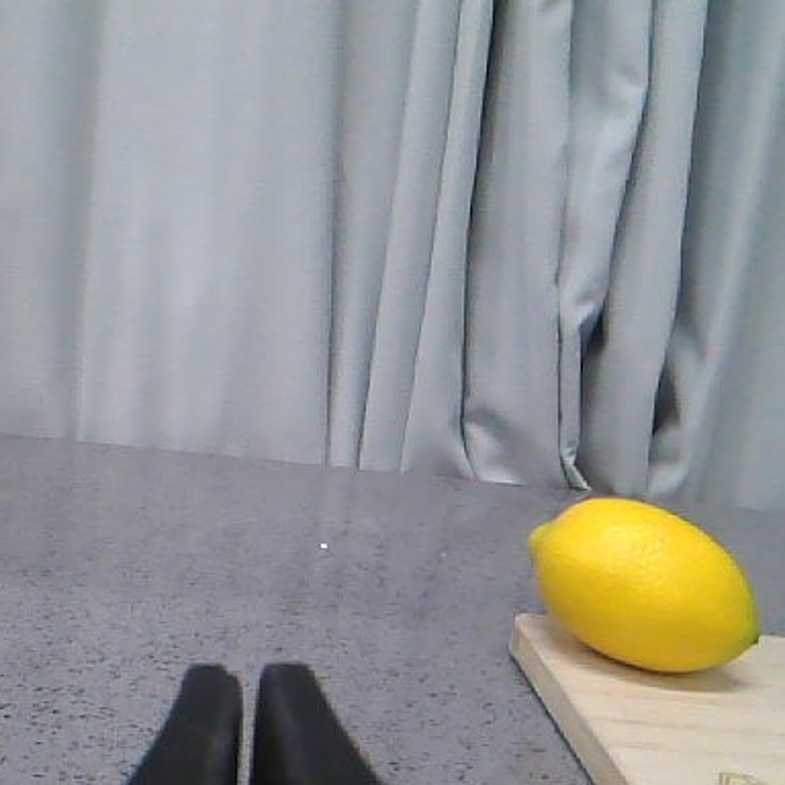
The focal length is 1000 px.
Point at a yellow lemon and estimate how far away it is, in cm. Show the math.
Position in the image: (632, 577)
Edges: (612, 658), (675, 516)
Span in the image = √((675 - 612)² + (658 - 516)²) = 155 px
True span ≈ 6.3 cm
Depth = focal length · true span / span in the image = 1000 · 6.3 / 155 = 40.6 cm
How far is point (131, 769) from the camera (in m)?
0.337
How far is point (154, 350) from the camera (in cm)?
77.4
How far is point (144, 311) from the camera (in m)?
0.771
